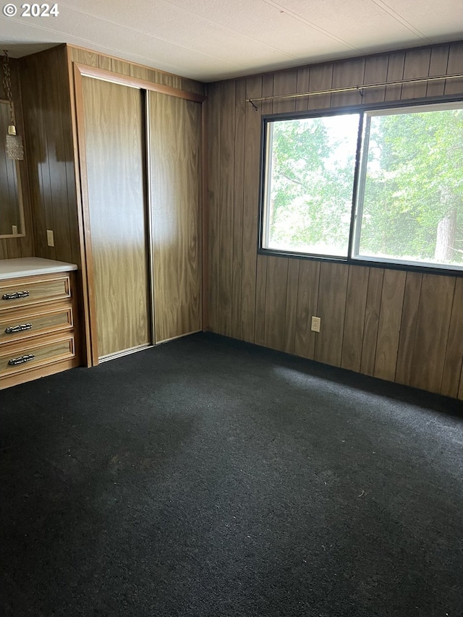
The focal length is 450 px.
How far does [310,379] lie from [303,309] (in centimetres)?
65

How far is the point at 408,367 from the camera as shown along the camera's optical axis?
3283mm

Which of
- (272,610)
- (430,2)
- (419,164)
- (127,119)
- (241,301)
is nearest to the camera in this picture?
(272,610)

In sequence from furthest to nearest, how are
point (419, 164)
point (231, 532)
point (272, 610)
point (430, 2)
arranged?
point (419, 164), point (430, 2), point (231, 532), point (272, 610)

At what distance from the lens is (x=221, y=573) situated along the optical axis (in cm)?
165

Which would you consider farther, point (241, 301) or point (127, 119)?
point (241, 301)

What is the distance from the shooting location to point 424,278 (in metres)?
3.10

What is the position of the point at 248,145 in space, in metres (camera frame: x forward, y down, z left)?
(3.89, -1.40, -0.15)

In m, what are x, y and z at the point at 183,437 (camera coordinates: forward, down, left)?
(2.55, 0.73, 0.27)

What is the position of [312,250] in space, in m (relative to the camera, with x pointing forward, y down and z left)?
(3.71, -0.47, -0.66)

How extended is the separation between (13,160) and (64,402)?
1.95 m

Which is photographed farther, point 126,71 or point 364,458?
point 126,71

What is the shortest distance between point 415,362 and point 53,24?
3.19m

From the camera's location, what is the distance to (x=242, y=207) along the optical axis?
404 centimetres

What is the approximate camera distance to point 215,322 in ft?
14.8

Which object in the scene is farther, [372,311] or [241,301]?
[241,301]

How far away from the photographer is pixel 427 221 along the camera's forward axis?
3043 millimetres

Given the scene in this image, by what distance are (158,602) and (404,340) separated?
2415 millimetres

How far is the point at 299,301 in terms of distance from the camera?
3.79 m

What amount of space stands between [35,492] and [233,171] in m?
2.99

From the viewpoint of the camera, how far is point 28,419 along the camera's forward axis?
2.73 m

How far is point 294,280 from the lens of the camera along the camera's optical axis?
380 centimetres

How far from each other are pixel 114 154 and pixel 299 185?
148 centimetres
